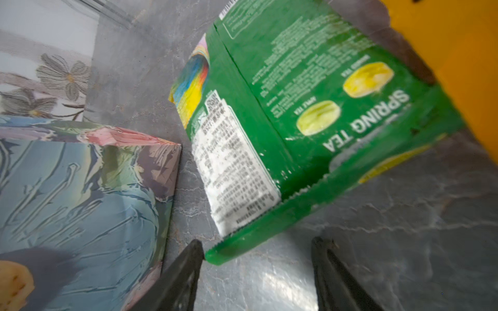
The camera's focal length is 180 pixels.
Tell me which way, left or right, the TCP should go for the yellow-orange packet @ (458,53). Right.
Left or right of the gripper: the green packet @ (296,107)? Right.
How far past the fingertips, in the pointing direction, is the green packet @ (296,107)? 0.019m.
